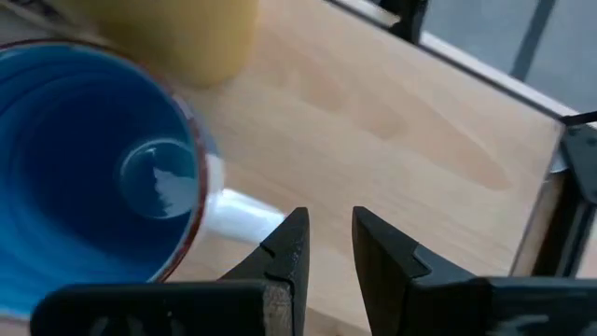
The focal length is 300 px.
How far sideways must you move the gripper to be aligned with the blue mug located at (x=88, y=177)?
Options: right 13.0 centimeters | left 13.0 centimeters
left 13.0 centimeters
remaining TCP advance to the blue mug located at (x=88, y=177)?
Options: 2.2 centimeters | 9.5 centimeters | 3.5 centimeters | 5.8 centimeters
5.8 centimeters
